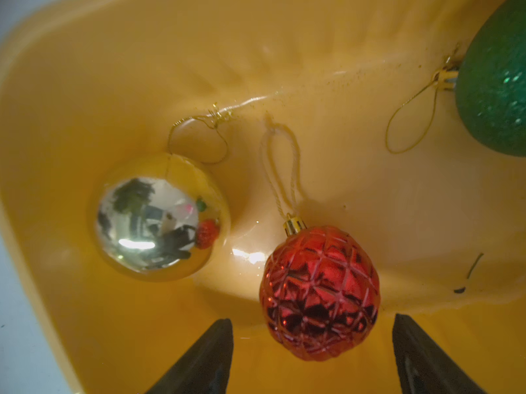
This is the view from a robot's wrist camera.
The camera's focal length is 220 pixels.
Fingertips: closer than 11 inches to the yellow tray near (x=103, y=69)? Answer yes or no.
yes
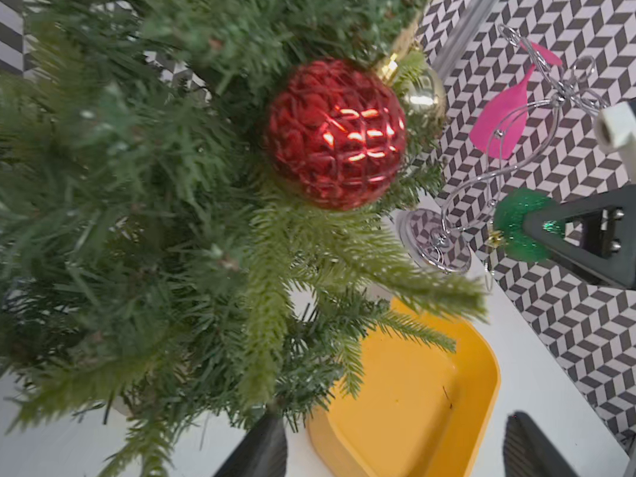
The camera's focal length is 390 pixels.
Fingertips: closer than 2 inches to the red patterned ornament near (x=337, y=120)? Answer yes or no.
no
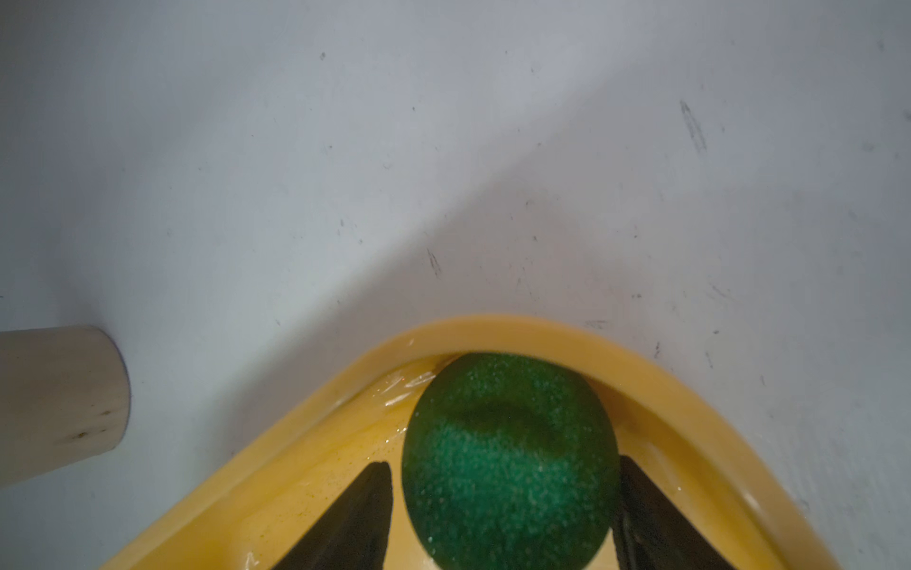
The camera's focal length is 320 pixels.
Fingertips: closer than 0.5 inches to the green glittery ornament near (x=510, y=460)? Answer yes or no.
no
